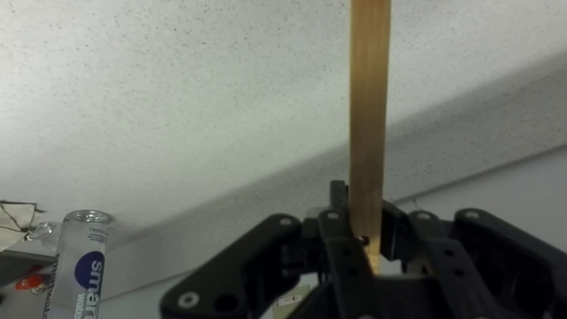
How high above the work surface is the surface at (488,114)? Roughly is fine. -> ~1 inch.
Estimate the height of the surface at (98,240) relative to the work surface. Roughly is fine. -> ~2 inches.
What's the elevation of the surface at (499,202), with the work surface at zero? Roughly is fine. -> ~6 inches.
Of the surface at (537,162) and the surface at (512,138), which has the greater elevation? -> The surface at (537,162).
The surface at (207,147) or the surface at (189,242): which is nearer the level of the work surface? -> The surface at (207,147).
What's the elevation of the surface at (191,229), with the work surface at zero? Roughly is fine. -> ~1 inch.
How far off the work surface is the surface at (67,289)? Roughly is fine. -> ~5 inches.
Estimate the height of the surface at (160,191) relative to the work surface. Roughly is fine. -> ~0 inches.
